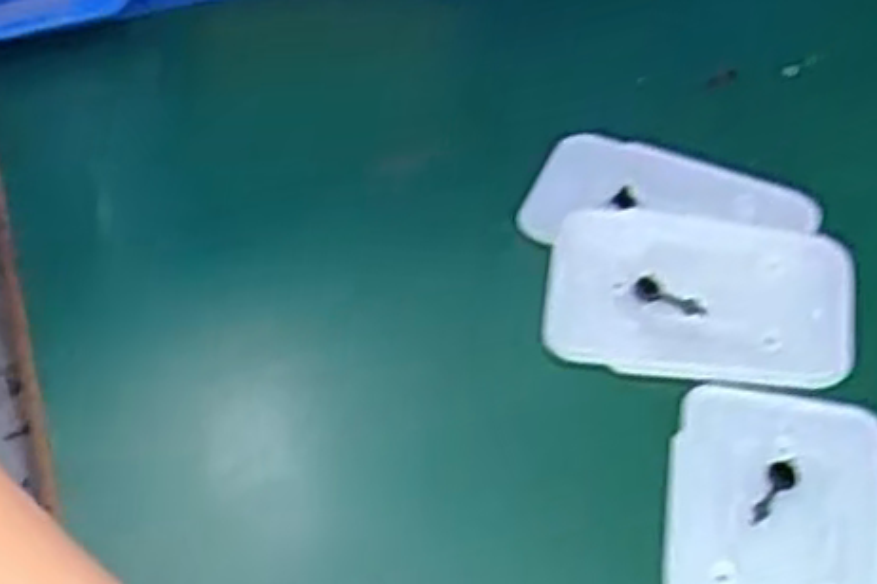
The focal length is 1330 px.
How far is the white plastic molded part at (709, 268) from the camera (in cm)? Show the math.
Edge pixels: (546, 285), (853, 310)
Actual span ≈ 7.4 cm
Span in the image = √((853 - 546)² + (310 - 285)²) = 308 px
Depth = focal length · actual span / span in the image = 1330 · 7.4 / 308 = 32.0 cm
